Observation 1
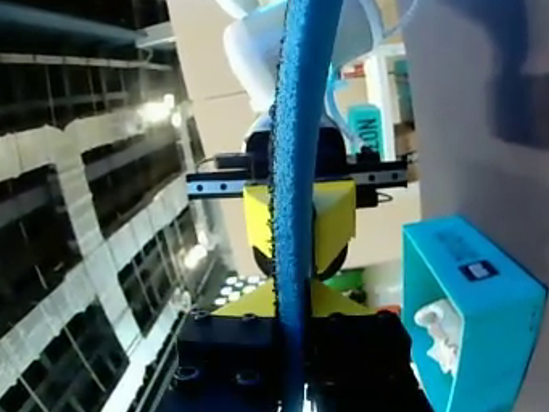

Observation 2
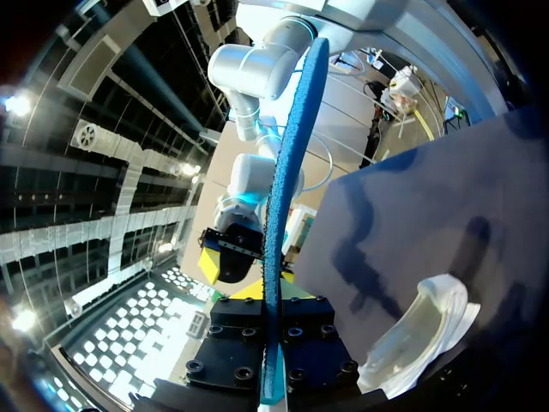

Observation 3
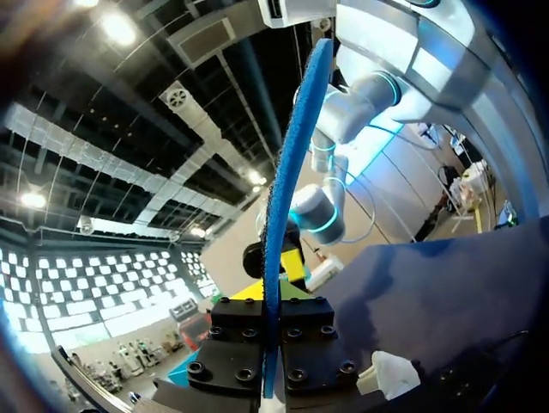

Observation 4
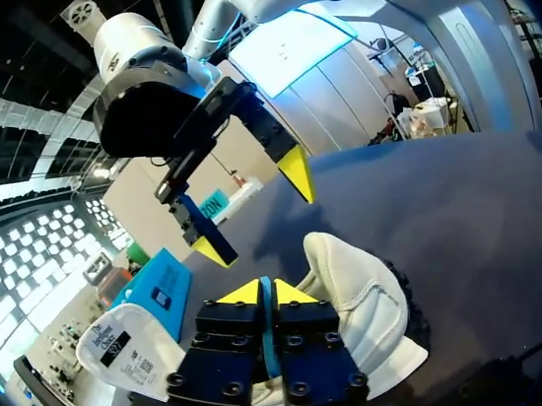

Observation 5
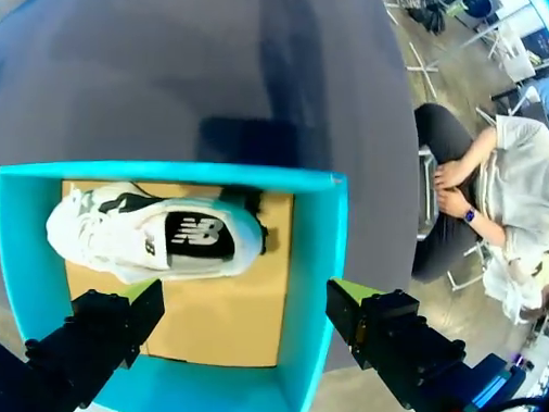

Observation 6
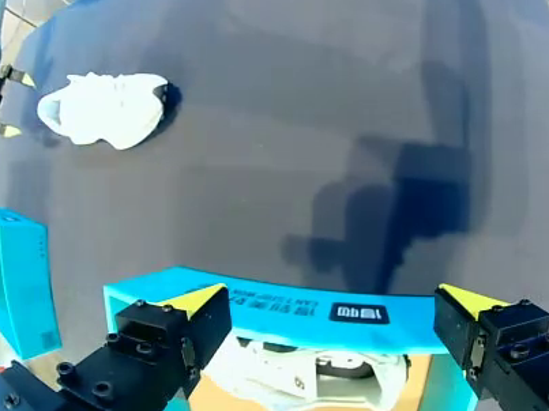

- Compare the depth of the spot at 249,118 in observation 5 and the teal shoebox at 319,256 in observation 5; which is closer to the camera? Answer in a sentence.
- Of the spot at 249,118 in observation 5 and the teal shoebox at 319,256 in observation 5, the camera is closer to the teal shoebox at 319,256 in observation 5.
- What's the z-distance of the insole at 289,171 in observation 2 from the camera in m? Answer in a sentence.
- The z-distance from the camera to the insole at 289,171 in observation 2 is 0.06 meters.
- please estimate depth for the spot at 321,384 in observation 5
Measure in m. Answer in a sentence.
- The spot at 321,384 in observation 5 is at a depth of 1.20 meters.
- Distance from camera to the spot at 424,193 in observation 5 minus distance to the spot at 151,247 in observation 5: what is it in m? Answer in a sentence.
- Along the optical axis, the spot at 424,193 in observation 5 is offset behind the spot at 151,247 in observation 5 by 1.13 meters.
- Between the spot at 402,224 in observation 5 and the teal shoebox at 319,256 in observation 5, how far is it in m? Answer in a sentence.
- Measured in 3D, the distance from the teal shoebox at 319,256 in observation 5 to the spot at 402,224 in observation 5 is 0.23 meters.
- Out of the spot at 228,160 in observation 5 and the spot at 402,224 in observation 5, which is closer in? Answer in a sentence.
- Between the spot at 228,160 in observation 5 and the spot at 402,224 in observation 5, the lens is nearest to the spot at 228,160 in observation 5.
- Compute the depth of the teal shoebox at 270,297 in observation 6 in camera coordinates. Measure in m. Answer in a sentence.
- The photo places the teal shoebox at 270,297 in observation 6 at a depth of 0.31 meters.
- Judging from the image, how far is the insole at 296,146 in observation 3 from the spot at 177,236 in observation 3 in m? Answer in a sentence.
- A straight line from the insole at 296,146 in observation 3 to the spot at 177,236 in observation 3 would be 9.35 meters long.
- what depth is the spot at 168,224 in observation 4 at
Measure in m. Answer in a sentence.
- The photo places the spot at 168,224 in observation 4 at a depth of 2.31 meters.
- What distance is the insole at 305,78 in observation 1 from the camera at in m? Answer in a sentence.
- From the lens, the insole at 305,78 in observation 1 is about 0.06 meters away.
